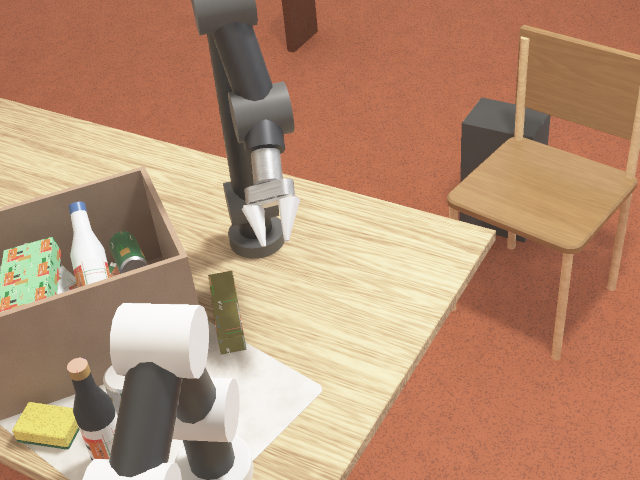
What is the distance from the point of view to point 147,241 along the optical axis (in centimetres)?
183.4

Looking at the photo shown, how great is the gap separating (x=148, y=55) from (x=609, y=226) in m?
2.472

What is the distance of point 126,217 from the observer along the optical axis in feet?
5.846

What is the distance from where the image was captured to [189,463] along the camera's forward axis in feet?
4.582

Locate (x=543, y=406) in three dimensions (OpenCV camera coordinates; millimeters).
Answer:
(658, 490, 2682)

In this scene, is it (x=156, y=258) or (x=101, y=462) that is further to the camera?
(x=156, y=258)

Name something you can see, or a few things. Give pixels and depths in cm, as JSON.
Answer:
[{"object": "bottle", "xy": [92, 411], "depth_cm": 136.7}, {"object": "can", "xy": [126, 252], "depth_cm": 167.3}]

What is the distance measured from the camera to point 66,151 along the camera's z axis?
87.20 inches

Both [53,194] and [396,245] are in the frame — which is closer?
[53,194]

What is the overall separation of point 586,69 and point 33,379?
71.70 inches

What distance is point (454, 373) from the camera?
2.808 meters

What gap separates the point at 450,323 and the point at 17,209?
1.659m

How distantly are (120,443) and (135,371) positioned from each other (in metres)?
0.089

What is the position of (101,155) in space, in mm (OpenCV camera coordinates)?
(-525, -203, 2188)

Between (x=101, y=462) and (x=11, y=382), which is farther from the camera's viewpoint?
(x=11, y=382)

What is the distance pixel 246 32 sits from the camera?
1467 millimetres

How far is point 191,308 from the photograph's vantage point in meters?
1.144

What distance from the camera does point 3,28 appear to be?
496.8cm
